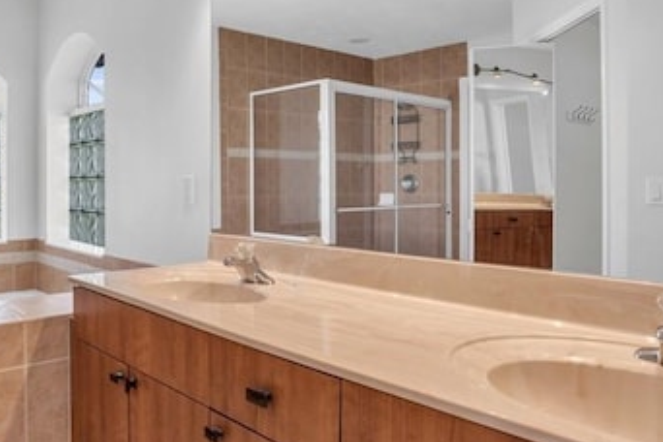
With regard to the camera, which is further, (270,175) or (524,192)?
(270,175)

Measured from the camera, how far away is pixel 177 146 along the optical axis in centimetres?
238

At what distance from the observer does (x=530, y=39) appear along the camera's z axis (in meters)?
1.41

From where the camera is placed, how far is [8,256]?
3.42 meters

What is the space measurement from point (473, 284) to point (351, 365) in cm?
61

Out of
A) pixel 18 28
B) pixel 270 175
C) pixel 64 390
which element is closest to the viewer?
pixel 64 390

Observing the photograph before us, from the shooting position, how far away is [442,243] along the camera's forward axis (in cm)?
156

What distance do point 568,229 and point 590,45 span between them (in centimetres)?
39

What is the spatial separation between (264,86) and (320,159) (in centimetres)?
37

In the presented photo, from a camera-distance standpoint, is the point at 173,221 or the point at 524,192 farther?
the point at 173,221

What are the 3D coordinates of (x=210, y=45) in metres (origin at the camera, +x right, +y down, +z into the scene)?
(-0.48, -0.69, 2.15)

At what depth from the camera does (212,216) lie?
2217 millimetres

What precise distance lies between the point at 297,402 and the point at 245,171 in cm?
124

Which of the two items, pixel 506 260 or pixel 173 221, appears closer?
pixel 506 260

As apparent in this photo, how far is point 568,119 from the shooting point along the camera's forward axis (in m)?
1.35

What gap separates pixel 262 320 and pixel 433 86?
2.58ft

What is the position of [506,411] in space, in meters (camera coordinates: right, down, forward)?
(0.21, 0.24, 0.80)

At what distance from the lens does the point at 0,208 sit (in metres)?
3.47

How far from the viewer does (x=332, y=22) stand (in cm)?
177

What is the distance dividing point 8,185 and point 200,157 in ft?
6.47

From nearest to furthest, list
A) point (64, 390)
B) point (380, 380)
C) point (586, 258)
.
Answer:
1. point (380, 380)
2. point (586, 258)
3. point (64, 390)

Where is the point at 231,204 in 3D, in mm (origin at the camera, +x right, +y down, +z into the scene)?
(-389, -65, 2155)

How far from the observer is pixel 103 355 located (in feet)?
5.12
